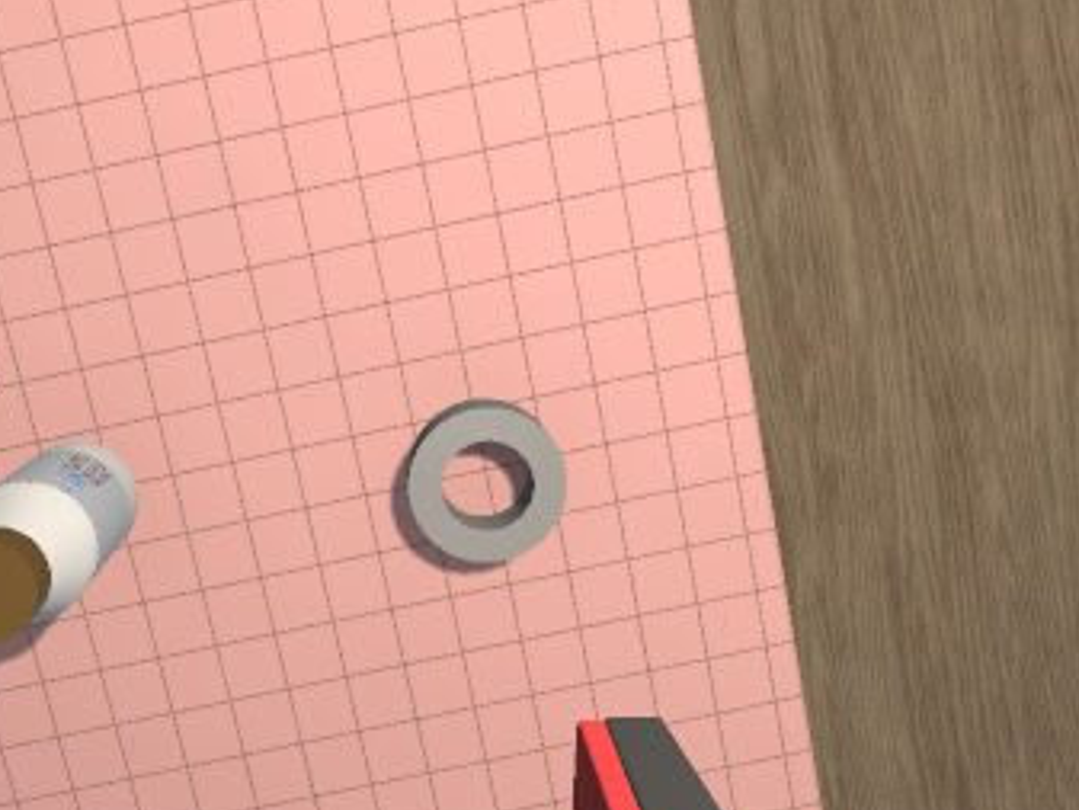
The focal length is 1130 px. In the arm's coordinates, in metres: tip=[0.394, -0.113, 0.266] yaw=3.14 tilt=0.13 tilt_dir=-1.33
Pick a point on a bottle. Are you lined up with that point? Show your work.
Bottle: at (33, 542)
Going straight down, the gripper lands at: (345, 343)
Offset right in the image: about -0.087 m
Offset up in the image: about -0.046 m
Image right, in the arm's axes = (cos(yaw), sin(yaw)) = (cos(3.14), sin(3.14)) = (-1.000, 0.002)
Image up, in the arm's axes = (-sin(yaw), cos(yaw)) = (-0.002, -1.000)
Move = offset right * image right + offset up * image up = -0.087 * (-1.000, 0.002) + (-0.046) * (-0.002, -1.000) = (0.087, 0.046) m
Target = tip + move = (0.394, -0.113) + (0.087, 0.046) = (0.481, -0.067) m
Distance to move = sqrt(0.087^2 + 0.046^2) = 0.098 m
Lined up (within 0.02 m)? 0.098 >= 0.02, so no
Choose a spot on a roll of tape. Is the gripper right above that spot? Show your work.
Roll of tape: at (497, 526)
Going straight down, the gripper lands at: (345, 343)
Offset right in the image: about 0.053 m
Offset up in the image: about -0.063 m
Image right, in the arm's axes = (cos(yaw), sin(yaw)) = (cos(3.14), sin(3.14)) = (-1.000, 0.002)
Image up, in the arm's axes = (-sin(yaw), cos(yaw)) = (-0.002, -1.000)
Move = offset right * image right + offset up * image up = 0.053 * (-1.000, 0.002) + (-0.063) * (-0.002, -1.000) = (-0.053, 0.063) m
Target = tip + move = (0.394, -0.113) + (-0.053, 0.063) = (0.341, -0.050) m
Distance to move = sqrt((-0.053)^2 + 0.063^2) = 0.082 m
Lined up (within 0.02 m)? 0.082 >= 0.02, so no
